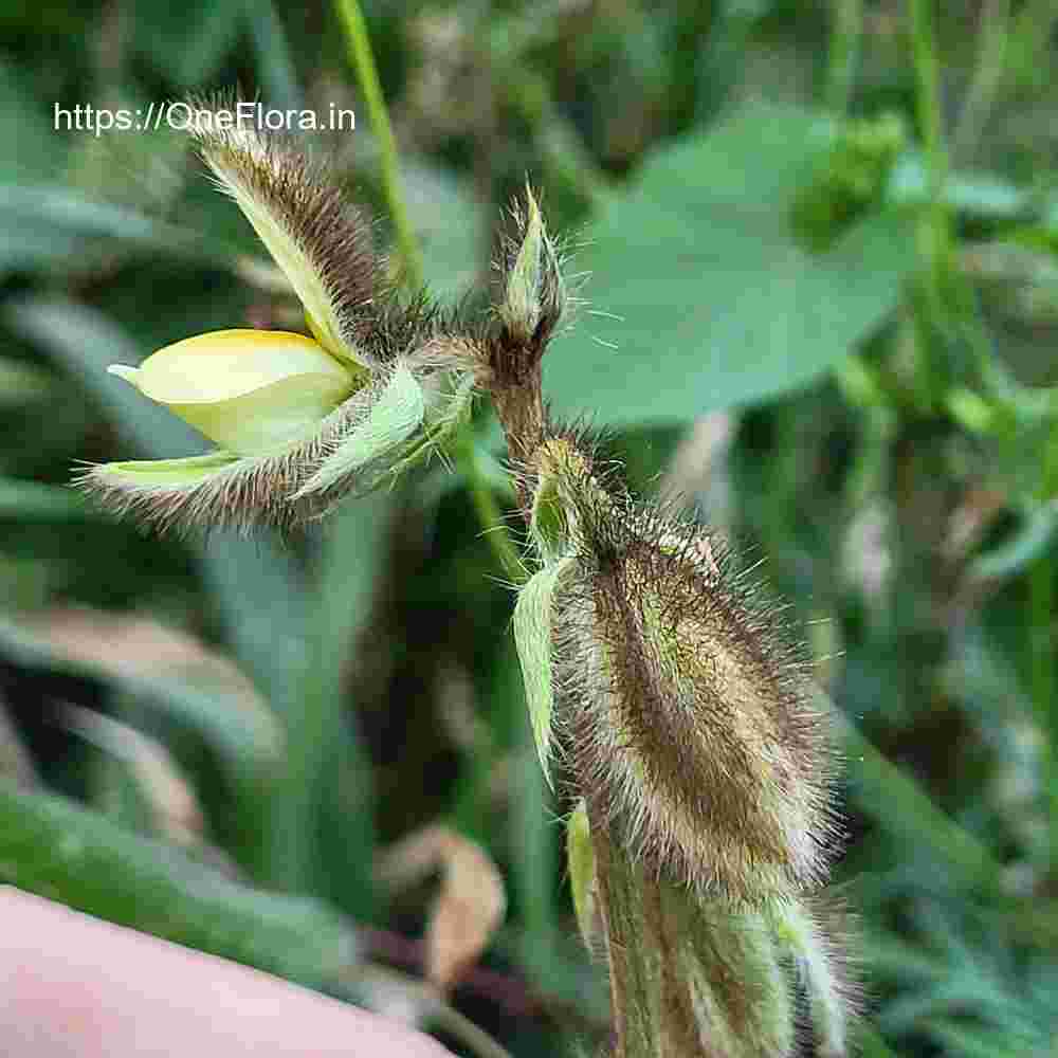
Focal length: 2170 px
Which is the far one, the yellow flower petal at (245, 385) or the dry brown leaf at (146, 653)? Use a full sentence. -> Depth comparison of the yellow flower petal at (245, 385) and the dry brown leaf at (146, 653): the farther is the dry brown leaf.
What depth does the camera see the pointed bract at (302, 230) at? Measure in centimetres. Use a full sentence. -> The pointed bract at (302, 230) is at a depth of 11.1 cm.
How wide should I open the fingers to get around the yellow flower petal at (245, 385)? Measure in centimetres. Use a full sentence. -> Measured across, the yellow flower petal at (245, 385) comes to 0.6 cm.
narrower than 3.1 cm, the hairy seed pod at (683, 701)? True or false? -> True.
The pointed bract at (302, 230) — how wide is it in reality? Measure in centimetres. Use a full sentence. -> The real width of the pointed bract at (302, 230) is roughly 0.5 cm.
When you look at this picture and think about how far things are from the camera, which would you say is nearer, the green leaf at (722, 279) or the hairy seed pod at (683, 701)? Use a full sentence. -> Looking at the green leaf at (722, 279) and the hairy seed pod at (683, 701), the camera sits closer to the hairy seed pod.
